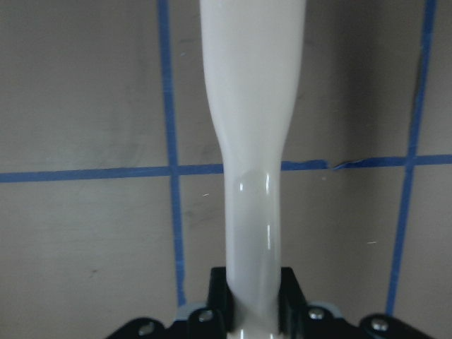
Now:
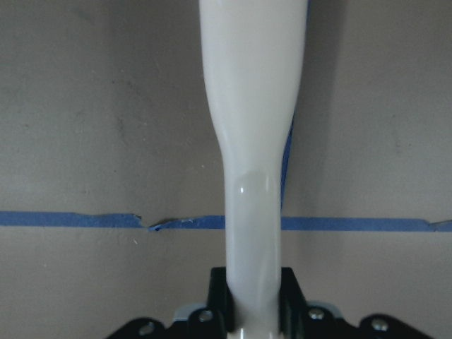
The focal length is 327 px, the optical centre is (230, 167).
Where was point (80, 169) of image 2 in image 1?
[296, 132]
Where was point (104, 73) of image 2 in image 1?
[314, 74]
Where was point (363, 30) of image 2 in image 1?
out of view
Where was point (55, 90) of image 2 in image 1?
hidden
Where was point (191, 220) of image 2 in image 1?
[358, 162]
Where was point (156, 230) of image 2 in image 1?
[338, 169]
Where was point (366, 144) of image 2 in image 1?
out of view
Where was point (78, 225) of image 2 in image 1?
[290, 169]
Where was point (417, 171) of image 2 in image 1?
out of view
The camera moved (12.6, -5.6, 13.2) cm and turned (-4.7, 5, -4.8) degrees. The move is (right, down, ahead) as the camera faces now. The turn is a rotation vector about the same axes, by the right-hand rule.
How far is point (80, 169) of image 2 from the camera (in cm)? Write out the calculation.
In image 1: (296, 132)
Lens distortion: small
With the camera's turn undone = (296, 132) rotated by (4.7, -5, 4.8) degrees = (271, 110)
Parallax in x = 271 - 80 = 191 px
Pixels from centre = 271 - 230 = 41 px
Depth = (focal length × move right - pixels from centre × move ahead) / parallax = (327 × 12.6 - 41 × 13.2) / 191 = (4120.2 - 541.2) / 191 = 3579 / 191 = 18.7 cm
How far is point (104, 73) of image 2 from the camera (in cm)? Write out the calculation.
In image 1: (314, 74)
Lens distortion: small
With the camera's turn undone = (314, 74) rotated by (4.7, -5, 4.8) degrees = (295, 53)
Parallax in x = 295 - 104 = 191 px
Pixels from centre = 295 - 230 = 65 px
Depth = (focal length × move right - pixels from centre × move ahead) / parallax = (327 × 12.6 - 65 × 13.2) / 191 = (4120.2 - 858) / 191 = 3262.2 / 191 = 17.1 cm
